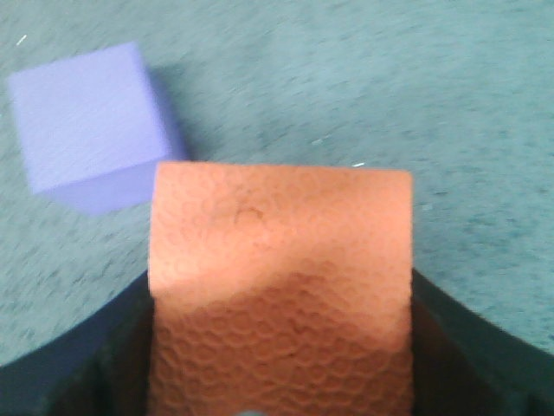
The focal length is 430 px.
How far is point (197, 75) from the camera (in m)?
0.259
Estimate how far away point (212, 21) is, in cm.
26.8
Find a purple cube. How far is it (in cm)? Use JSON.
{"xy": [97, 126], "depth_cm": 18.6}
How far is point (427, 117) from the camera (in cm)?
25.1
